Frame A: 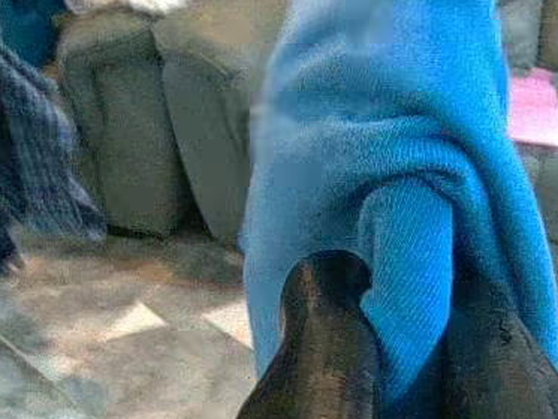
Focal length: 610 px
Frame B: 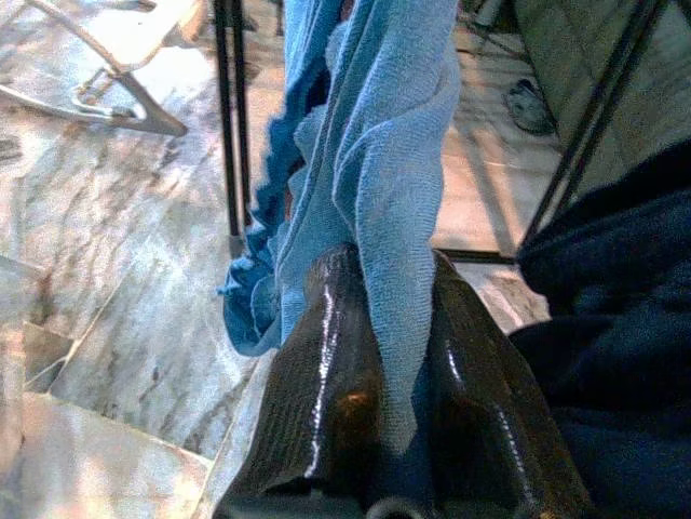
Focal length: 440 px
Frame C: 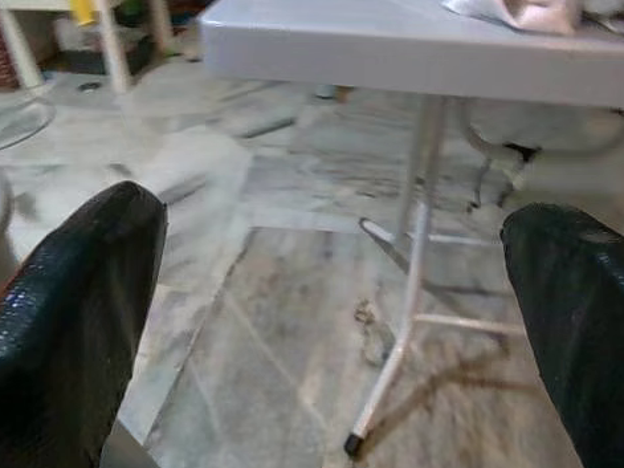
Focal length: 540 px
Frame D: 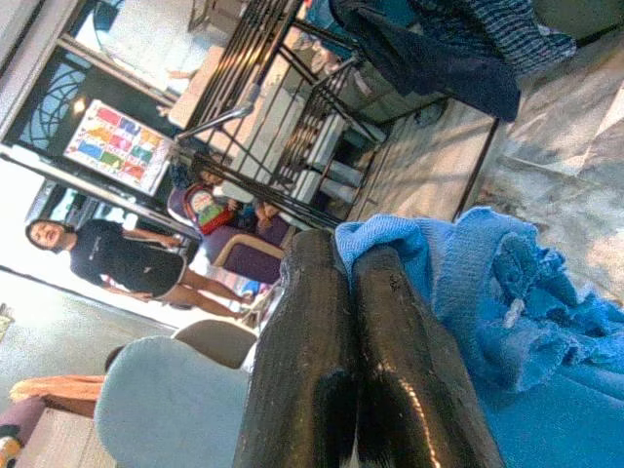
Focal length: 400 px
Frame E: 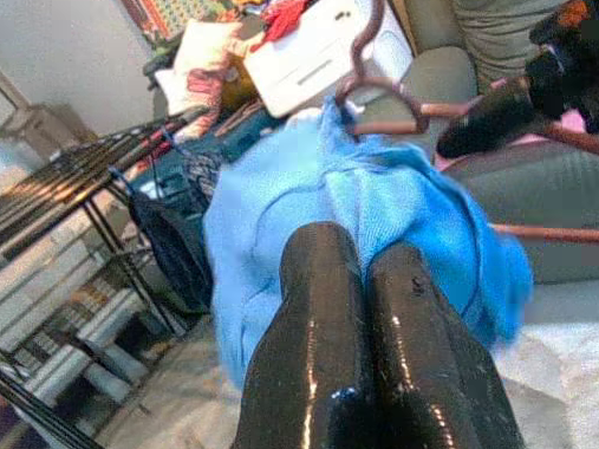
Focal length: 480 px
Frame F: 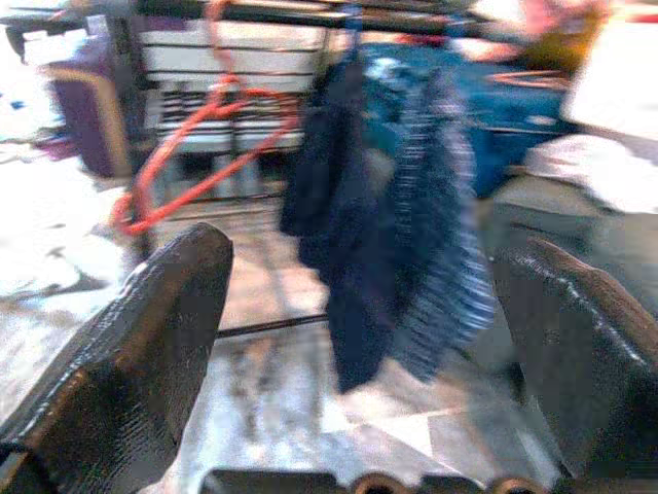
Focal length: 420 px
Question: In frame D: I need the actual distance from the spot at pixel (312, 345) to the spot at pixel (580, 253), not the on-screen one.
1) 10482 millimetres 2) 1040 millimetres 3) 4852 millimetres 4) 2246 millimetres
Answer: 2) 1040 millimetres

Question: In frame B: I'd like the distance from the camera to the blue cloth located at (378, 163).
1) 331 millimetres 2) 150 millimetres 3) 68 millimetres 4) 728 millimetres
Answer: 3) 68 millimetres

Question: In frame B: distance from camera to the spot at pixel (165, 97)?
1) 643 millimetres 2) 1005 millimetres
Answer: 2) 1005 millimetres

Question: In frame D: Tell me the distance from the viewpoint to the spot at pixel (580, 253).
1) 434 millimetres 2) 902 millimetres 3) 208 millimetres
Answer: 2) 902 millimetres

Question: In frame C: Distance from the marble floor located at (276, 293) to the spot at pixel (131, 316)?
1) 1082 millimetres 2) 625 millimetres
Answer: 1) 1082 millimetres

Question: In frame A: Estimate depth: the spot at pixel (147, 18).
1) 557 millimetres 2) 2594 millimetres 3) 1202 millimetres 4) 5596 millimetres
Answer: 3) 1202 millimetres

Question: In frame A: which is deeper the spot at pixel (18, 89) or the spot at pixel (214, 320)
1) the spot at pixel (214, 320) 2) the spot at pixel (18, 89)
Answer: 1) the spot at pixel (214, 320)

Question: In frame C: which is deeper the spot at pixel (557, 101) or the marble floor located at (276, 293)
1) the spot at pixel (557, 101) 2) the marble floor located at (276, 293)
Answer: 2) the marble floor located at (276, 293)

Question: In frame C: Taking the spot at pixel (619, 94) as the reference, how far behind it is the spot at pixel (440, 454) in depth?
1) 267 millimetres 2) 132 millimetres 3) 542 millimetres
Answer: 3) 542 millimetres

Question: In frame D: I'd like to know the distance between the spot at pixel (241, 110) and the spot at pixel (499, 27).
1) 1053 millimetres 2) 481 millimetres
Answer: 2) 481 millimetres

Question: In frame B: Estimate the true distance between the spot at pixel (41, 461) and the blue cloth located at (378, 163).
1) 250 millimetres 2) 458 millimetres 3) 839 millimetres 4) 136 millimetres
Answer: 3) 839 millimetres

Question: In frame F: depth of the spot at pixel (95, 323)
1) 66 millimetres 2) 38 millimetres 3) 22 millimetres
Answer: 1) 66 millimetres

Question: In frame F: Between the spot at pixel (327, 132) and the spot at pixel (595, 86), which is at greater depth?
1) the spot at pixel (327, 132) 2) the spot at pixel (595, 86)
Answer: 2) the spot at pixel (595, 86)

